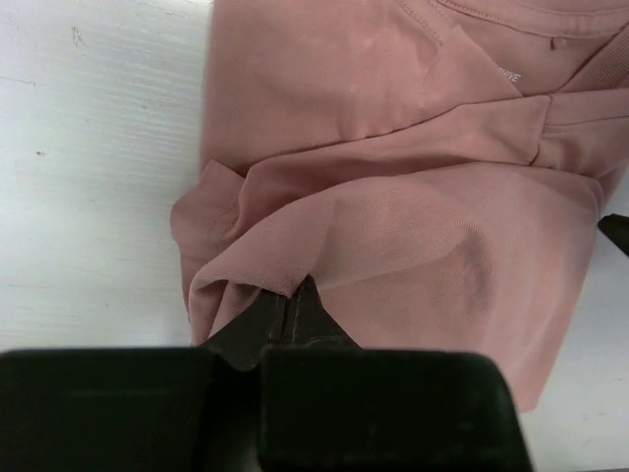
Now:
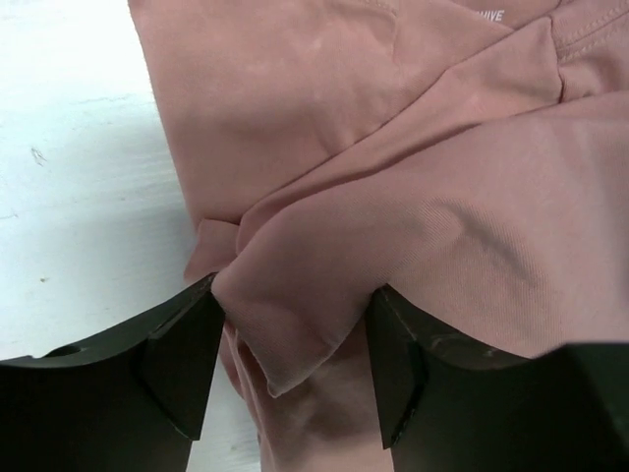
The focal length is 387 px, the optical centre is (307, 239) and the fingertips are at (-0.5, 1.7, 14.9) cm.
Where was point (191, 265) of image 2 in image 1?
[186, 198]
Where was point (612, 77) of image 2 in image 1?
[571, 161]
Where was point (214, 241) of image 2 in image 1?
[215, 185]
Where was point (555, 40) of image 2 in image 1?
[547, 118]
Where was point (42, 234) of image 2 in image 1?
[53, 110]
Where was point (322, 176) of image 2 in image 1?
[329, 156]
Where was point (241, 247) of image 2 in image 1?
[242, 200]
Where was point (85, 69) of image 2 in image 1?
out of view
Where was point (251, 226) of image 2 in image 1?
[255, 182]
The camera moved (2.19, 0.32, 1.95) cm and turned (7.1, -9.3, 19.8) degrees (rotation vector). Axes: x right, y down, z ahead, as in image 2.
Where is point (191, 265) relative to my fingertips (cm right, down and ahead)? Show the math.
Match in image 1: (186, 198)
Lens distortion: small
Corrected for the turn = (186, 198) rotated by (-7.1, 9.3, -19.8) degrees = (253, 277)
Disparity in x = 253 - 191 = 62 px
Pixels from centre = 253 - 307 = -54 px
Depth = (focal length * move right - pixels from centre * move ahead) / disparity = (387 * 2.19 - (-54) * 1.95) / 62 = (847.53 - (-105.3)) / 62 = 952.83 / 62 = 15.4 cm
Right of the camera = (x - centre x) * depth / focal length = (191 - 307) * 15.4 / 387 = -4.6 cm
Down from the camera = (y - centre y) * depth / focal length = (265 - 239) * 15.4 / 387 = 1.0 cm
From the fingertips = (right, down, depth) - fingertips = (-4.6, 1.0, 15.4) - (-0.5, 1.7, 14.9) = (-4.1, -0.7, 0.5) cm
Between the fingers? maybe
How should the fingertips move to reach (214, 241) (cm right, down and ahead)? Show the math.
Match in image 1: (215, 185)
Lens distortion: small
Corrected for the turn = (215, 185) rotated by (-7.1, 9.3, -19.8) degrees = (274, 256)
Disparity in x = 274 - 214 = 60 px
Pixels from centre = 274 - 307 = -33 px
Depth = (focal length * move right - pixels from centre * move ahead) / disparity = (387 * 2.19 - (-33) * 1.95) / 60 = (847.53 - (-64.35)) / 60 = 911.88 / 60 = 15.2 cm
Right of the camera = (x - centre x) * depth / focal length = (214 - 307) * 15.2 / 387 = -3.7 cm
Down from the camera = (y - centre y) * depth / focal length = (241 - 239) * 15.2 / 387 = 0.1 cm
From the fingertips = (right, down, depth) - fingertips = (-3.7, 0.1, 15.2) - (-0.5, 1.7, 14.9) = (-3.2, -1.6, 0.3) cm
Between the fingers? maybe
